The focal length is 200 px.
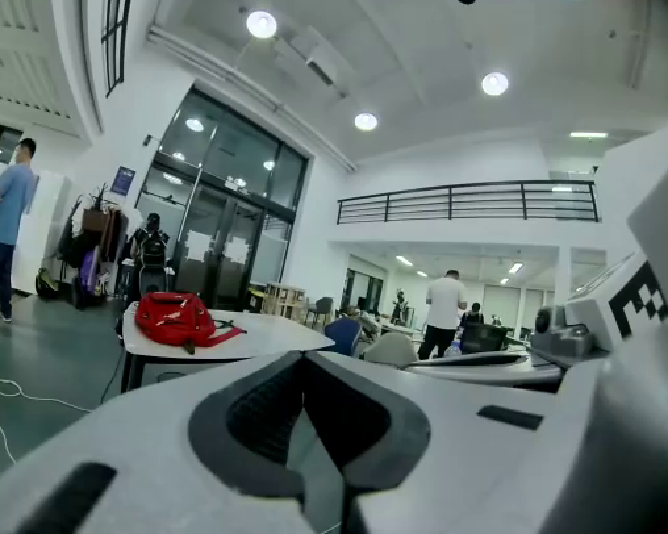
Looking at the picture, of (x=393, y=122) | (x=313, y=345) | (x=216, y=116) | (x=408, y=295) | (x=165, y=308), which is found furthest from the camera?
(x=408, y=295)

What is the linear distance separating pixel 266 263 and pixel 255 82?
4.198 metres

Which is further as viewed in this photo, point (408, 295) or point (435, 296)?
point (408, 295)

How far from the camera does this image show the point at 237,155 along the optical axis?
12.070 ft

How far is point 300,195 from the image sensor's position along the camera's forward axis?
5039 mm

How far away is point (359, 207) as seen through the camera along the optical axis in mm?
5421

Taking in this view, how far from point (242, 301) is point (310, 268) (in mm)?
1960

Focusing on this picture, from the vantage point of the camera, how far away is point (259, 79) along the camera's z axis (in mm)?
3049

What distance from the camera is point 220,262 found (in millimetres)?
3651

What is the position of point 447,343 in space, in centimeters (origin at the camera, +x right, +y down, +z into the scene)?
(152.7, 101.7, 246.6)

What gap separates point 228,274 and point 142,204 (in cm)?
216.5

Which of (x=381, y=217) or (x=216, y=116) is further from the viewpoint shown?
(x=381, y=217)

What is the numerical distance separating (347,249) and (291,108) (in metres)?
4.322

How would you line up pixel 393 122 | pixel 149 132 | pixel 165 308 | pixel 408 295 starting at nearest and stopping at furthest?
pixel 165 308 < pixel 149 132 < pixel 393 122 < pixel 408 295

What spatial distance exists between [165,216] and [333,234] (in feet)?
13.886

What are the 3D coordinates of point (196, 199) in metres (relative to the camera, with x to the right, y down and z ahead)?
(-2.604, -1.306, 3.120)

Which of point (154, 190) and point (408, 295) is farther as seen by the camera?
point (408, 295)

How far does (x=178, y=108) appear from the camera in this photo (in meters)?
2.319

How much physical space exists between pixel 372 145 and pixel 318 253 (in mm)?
3375

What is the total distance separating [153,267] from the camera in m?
1.603

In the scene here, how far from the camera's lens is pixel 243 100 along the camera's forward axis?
3.165 metres

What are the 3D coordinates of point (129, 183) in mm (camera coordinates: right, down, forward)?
(-3130, -1299, 1954)

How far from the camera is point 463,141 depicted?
13.070ft
